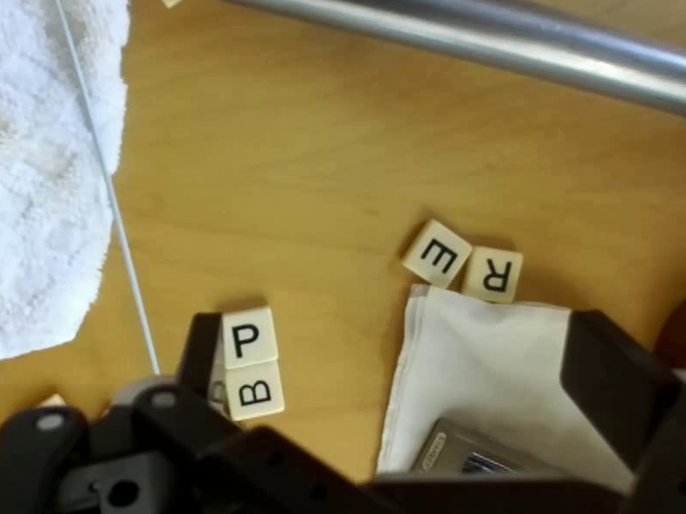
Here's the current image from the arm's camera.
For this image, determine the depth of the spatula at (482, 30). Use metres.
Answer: 0.187
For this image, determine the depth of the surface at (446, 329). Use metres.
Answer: 0.225
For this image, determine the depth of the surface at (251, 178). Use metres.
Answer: 0.204
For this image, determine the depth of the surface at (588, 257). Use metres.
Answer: 0.239
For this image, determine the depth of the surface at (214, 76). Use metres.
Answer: 0.195
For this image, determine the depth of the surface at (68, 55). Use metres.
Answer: 0.170
